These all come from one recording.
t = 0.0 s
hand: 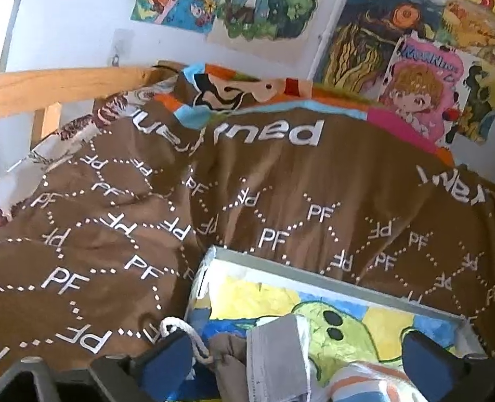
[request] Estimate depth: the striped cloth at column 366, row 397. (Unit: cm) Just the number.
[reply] 24.9
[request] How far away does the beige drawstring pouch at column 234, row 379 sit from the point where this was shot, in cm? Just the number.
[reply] 27.0
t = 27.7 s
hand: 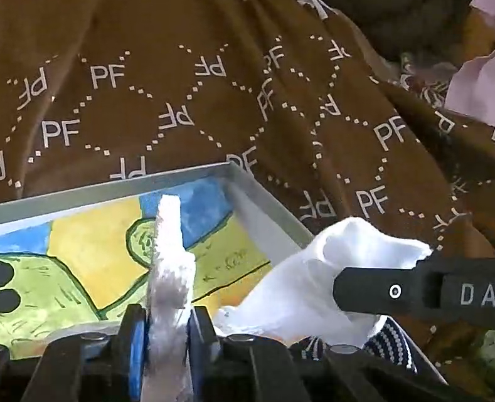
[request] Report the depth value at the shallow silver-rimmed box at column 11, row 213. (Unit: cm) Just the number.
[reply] 28.3
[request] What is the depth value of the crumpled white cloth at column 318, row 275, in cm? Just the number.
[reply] 20.2
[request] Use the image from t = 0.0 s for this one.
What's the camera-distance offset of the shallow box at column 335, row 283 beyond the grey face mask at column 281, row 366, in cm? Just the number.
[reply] 17.4
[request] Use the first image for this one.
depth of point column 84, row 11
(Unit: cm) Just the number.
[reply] 101.6
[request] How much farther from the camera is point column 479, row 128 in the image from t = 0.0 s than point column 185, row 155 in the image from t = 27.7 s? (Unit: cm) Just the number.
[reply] 57.2
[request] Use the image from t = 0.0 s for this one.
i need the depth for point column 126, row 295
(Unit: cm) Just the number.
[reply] 29.8
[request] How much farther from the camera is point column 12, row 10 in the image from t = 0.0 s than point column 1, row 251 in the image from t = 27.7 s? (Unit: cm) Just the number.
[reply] 76.2
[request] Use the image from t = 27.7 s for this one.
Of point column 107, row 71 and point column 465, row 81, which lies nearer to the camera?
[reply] point column 107, row 71
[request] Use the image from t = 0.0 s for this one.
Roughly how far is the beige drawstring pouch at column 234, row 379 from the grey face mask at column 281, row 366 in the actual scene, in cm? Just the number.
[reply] 3.9
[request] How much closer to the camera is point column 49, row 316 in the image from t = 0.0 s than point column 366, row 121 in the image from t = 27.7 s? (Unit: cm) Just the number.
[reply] 18.7
